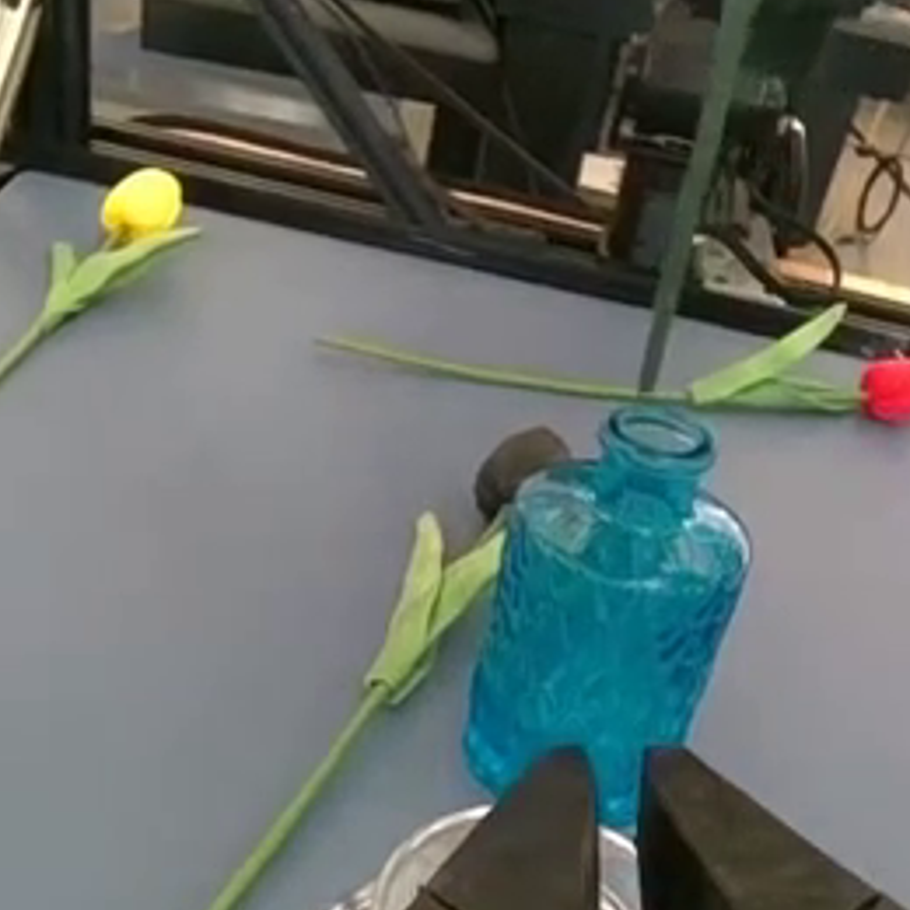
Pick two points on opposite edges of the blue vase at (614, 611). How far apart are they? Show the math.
Real span ≈ 6.1 cm
Endpoints: (503, 579), (718, 641)
Span in pixels = sqrt((718 - 503)^2 + (641 - 579)^2) = 224 px
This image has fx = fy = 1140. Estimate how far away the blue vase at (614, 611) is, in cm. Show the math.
Depth = focal length * real span / span in pixels = 1140 * 6.1 / 224 = 31.0 cm
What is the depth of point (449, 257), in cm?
66.4
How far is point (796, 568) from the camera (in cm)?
45.8
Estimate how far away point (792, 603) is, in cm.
43.5
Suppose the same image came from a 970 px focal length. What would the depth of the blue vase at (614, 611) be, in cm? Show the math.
Depth = focal length * real span / span in pixels = 970 * 6.1 / 224 = 26.4 cm
